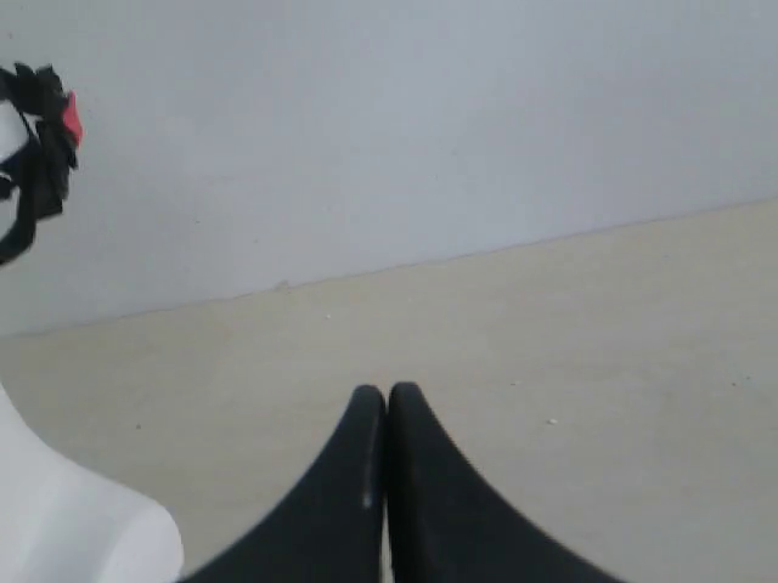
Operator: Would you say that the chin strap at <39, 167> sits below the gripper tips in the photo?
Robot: no
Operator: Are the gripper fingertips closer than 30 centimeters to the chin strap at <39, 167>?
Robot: yes
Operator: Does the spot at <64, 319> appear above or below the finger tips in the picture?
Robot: above
